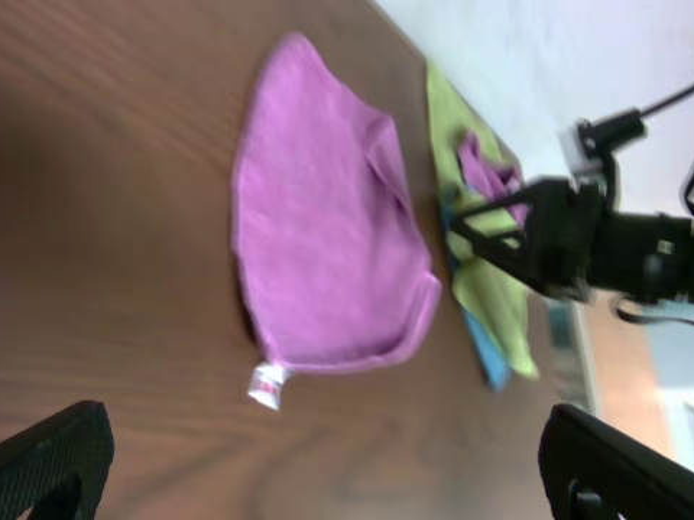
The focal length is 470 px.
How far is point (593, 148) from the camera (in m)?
0.334
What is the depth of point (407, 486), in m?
0.444
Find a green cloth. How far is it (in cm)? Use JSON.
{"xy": [489, 293], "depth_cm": 61.7}
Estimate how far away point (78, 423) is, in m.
0.085
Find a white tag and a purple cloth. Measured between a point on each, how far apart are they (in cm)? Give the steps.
White tag: pixel (268, 377), depth: about 33.7 cm
Purple cloth: pixel (339, 282), depth: about 42.3 cm
Offset in the image plane: about 8.4 cm
Depth offset = 42.3 - 33.7 = 8.6 cm
Distance = sqrt(offset in the image plane^2 + depth offset^2) = sqrt(8.4^2 + 8.6^2) = 12.0 cm
